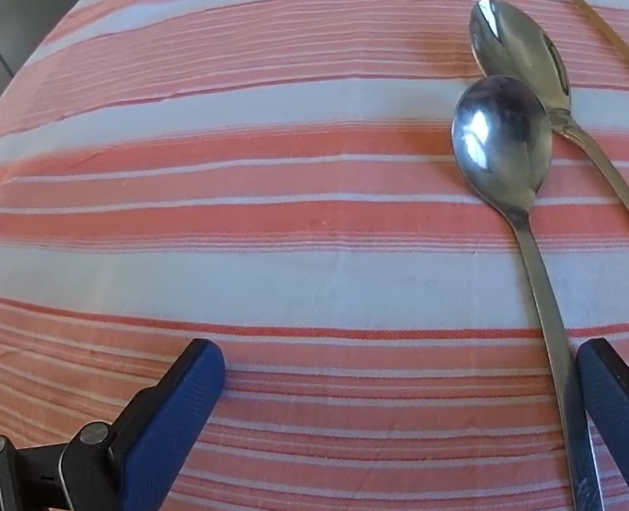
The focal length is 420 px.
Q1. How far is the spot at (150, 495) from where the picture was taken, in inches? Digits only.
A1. 2.9

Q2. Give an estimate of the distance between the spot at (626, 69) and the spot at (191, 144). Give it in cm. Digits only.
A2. 20.2

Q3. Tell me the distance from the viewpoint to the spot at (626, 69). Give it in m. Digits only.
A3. 0.142

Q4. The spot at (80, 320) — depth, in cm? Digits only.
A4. 13.6

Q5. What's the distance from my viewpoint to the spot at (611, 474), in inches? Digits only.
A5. 3.2

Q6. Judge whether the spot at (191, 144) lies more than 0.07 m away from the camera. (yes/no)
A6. Yes

